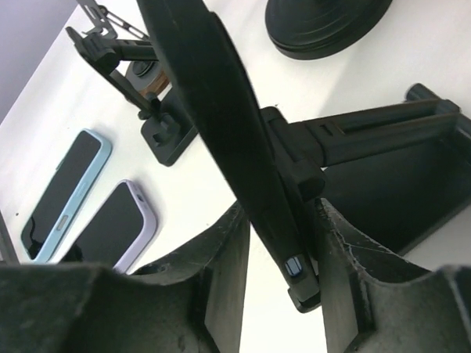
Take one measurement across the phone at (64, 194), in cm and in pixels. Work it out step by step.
True size: about 15.0 cm
Endpoints: (30, 256), (98, 134)
Size in the image = sqrt((98 - 30)^2 + (256 - 134)^2) = 140 px
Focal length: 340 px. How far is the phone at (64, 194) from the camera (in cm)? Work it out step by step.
Distance = focal length * true size / size in the image = 340 * 15.0 / 140 = 36.4 cm
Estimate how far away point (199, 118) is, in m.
0.07
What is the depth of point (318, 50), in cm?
25.6
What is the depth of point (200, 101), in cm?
7.1
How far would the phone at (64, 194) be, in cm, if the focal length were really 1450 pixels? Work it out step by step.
Distance = focal length * true size / size in the image = 1450 * 15.0 / 140 = 155.4 cm
